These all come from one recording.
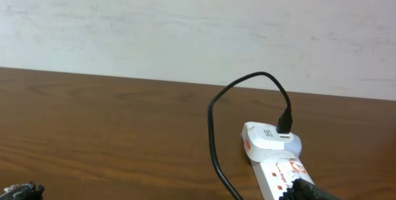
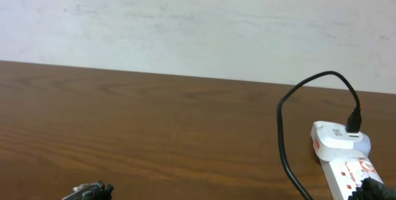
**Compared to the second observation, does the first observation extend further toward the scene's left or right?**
right

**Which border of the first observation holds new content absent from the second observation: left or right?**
right

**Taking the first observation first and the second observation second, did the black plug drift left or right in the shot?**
right

